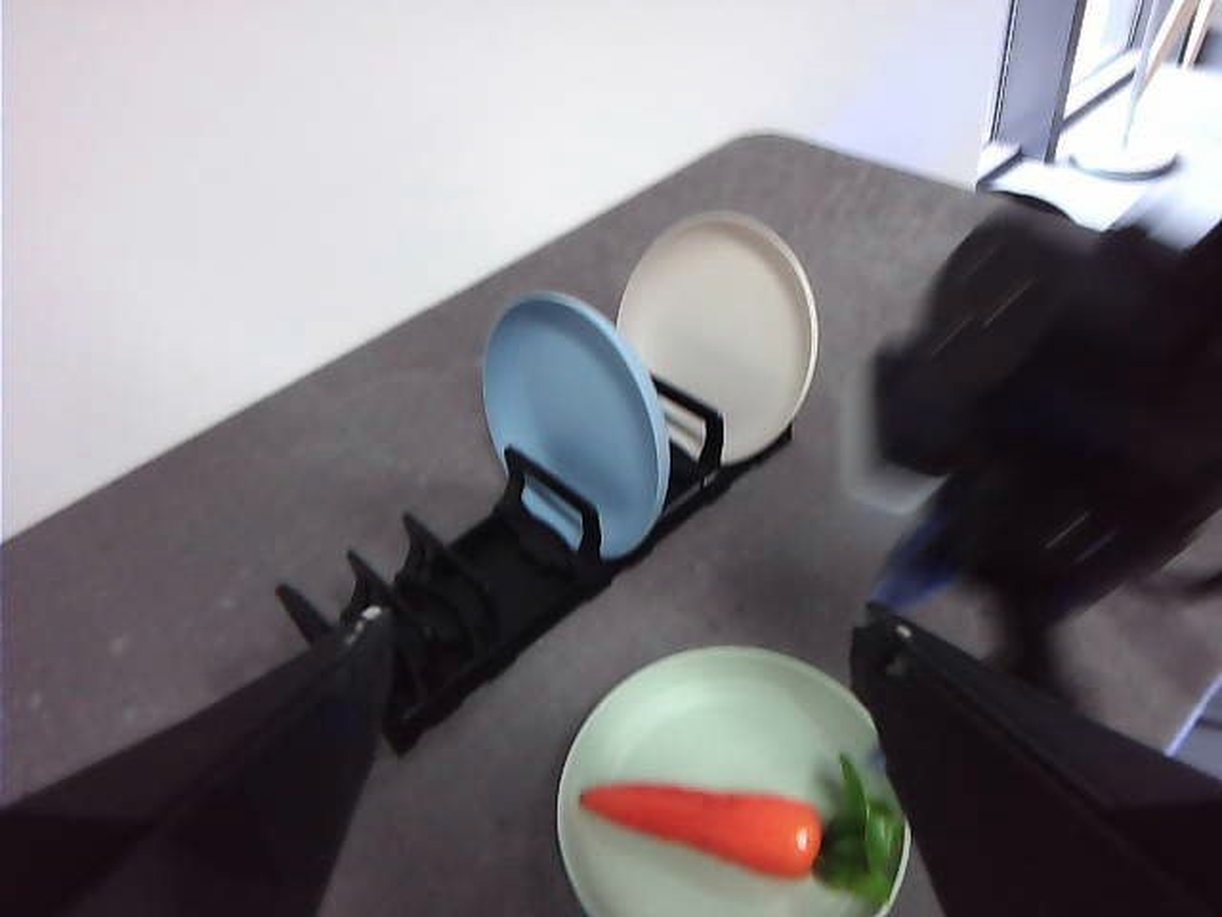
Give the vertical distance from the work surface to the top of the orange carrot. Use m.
0.047m
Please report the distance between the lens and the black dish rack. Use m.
0.622m
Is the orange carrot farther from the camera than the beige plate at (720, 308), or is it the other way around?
The beige plate
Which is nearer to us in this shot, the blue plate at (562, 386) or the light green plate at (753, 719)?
The light green plate
